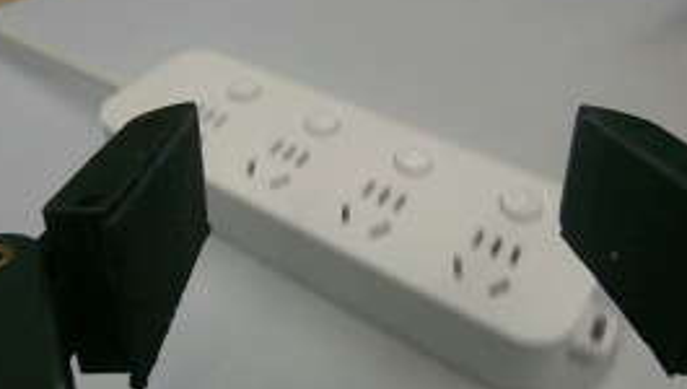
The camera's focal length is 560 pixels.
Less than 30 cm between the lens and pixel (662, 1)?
No
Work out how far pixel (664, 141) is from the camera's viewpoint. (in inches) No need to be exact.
4 in from the camera.
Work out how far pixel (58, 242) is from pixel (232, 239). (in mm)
Around 151 mm, point to point.
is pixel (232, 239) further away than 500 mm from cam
No
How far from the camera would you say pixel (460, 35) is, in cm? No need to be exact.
Its depth is about 33 cm.
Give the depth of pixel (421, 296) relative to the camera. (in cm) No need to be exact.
Its depth is about 18 cm.
